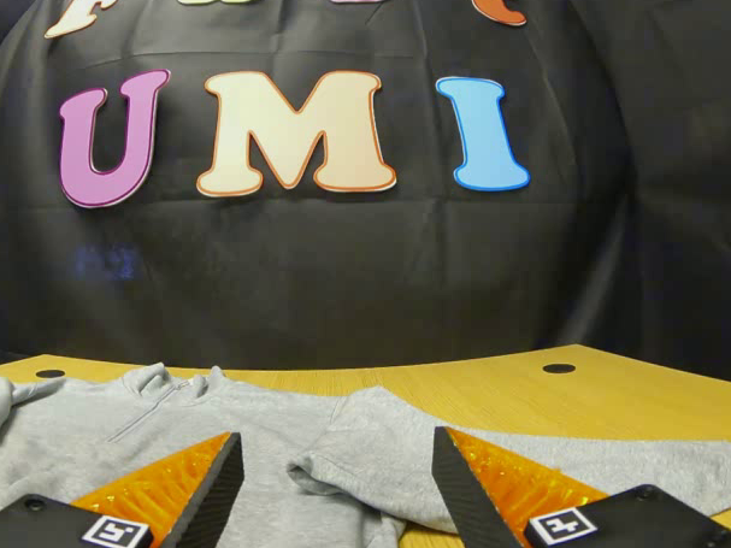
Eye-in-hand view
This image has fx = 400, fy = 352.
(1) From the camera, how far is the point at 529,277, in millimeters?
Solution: roughly 756 millimeters
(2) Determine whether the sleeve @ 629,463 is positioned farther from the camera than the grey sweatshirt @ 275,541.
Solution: yes
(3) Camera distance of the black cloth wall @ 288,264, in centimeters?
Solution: roughly 68.3 centimeters
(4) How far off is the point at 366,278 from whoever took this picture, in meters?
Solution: roughly 0.703 meters
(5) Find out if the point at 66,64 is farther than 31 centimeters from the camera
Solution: yes
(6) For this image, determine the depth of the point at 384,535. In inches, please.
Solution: roughly 7.5 inches
